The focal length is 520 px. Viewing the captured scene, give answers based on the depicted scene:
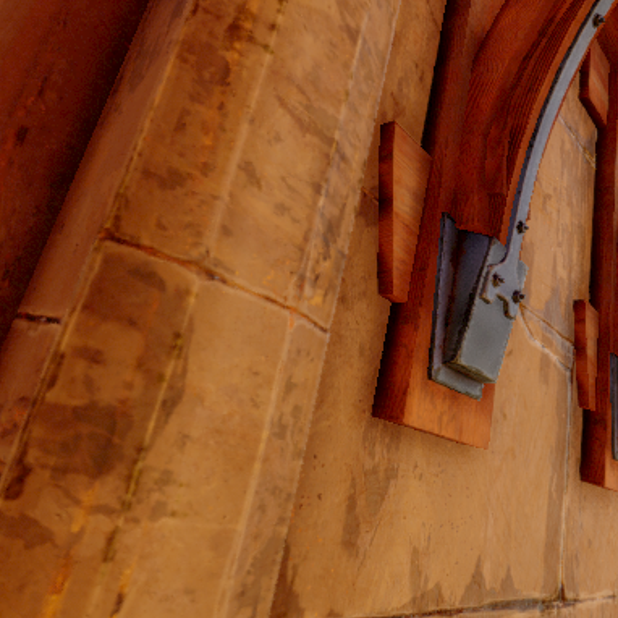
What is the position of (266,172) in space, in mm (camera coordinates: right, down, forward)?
(-53, -170, 614)

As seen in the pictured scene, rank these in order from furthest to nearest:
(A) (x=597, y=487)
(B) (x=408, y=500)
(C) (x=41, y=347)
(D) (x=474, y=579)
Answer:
1. (A) (x=597, y=487)
2. (D) (x=474, y=579)
3. (B) (x=408, y=500)
4. (C) (x=41, y=347)

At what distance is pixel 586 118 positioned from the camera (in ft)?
5.97

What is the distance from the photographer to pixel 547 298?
152 cm

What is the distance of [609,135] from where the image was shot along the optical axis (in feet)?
6.11

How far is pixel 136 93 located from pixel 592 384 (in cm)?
156

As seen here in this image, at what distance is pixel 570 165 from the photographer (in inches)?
66.4

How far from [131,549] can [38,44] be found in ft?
2.50

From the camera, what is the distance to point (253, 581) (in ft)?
2.09

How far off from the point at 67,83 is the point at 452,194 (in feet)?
2.39

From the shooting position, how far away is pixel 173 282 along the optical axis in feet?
1.77

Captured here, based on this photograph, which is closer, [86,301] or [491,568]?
[86,301]

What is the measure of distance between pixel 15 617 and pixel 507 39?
1.20 m

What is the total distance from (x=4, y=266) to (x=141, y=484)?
1.43ft

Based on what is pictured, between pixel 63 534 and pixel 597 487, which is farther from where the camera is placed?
pixel 597 487

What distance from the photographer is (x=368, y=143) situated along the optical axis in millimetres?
798

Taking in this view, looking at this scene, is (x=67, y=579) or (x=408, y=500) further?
(x=408, y=500)

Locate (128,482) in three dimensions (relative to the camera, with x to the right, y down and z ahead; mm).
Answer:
(-170, 158, 509)

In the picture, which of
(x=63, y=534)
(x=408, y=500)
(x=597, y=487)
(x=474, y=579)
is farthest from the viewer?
(x=597, y=487)

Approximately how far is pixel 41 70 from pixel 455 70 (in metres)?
0.80

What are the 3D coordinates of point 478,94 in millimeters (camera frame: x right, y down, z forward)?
(354, -453, 1044)

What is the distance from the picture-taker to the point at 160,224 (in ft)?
1.75

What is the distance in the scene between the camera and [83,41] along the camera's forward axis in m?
0.80
